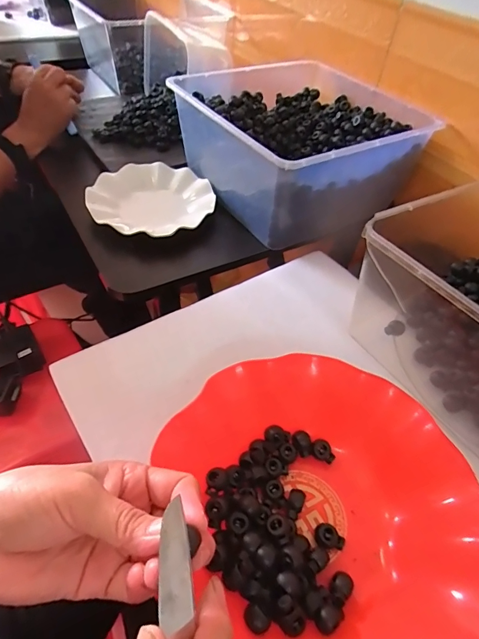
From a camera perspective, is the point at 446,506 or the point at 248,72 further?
the point at 248,72

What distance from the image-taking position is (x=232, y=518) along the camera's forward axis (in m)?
0.296

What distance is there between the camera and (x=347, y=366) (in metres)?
0.350

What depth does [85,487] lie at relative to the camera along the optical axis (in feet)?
0.669

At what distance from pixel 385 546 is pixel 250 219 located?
16.43 inches

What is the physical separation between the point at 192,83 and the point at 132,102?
203 mm

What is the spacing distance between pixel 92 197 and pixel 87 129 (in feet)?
0.803

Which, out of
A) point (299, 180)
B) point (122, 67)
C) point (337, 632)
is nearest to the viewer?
point (337, 632)

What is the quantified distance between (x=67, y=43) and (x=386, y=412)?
4.245 feet

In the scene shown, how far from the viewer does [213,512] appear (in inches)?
11.80

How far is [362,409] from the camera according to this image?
0.343m

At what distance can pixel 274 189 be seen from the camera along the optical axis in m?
0.492

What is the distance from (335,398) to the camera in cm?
35.3

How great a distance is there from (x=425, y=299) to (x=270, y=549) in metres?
0.333

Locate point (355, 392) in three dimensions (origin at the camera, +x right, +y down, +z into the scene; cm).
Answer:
(10.0, 6.3, 34.7)

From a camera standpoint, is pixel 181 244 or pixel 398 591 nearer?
pixel 398 591

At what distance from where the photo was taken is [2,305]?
846mm

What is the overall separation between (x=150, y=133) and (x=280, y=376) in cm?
57.9

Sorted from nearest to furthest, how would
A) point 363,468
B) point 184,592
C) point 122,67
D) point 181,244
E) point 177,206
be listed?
point 184,592 < point 363,468 < point 181,244 < point 177,206 < point 122,67

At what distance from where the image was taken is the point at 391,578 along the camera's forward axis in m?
0.282

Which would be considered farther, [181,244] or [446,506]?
[181,244]

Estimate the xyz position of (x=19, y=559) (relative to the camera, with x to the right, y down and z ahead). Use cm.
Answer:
(-10.9, 11.9, 19.9)

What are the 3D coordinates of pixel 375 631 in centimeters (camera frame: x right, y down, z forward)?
(8.8, 20.3, 26.0)
